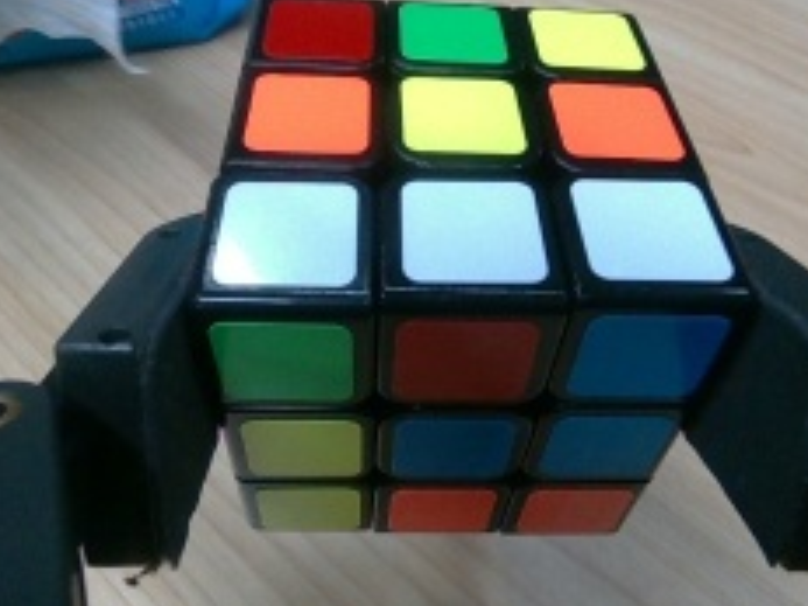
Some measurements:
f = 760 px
| the scrambled puzzle cube seen at (463, 271) measured width | 0.050 metres |
| depth at the scrambled puzzle cube seen at (463, 271) | 0.067 metres |
